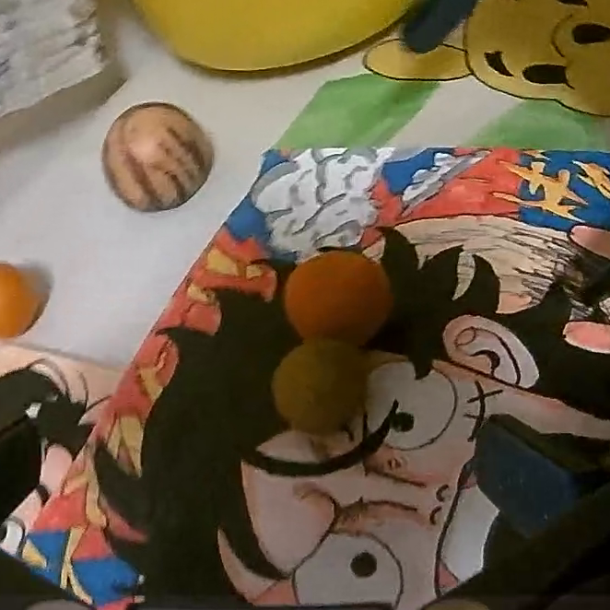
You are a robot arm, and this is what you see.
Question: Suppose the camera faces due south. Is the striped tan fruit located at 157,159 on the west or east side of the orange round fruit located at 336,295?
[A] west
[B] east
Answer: B

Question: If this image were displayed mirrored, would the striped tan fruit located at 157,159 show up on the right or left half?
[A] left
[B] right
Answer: B

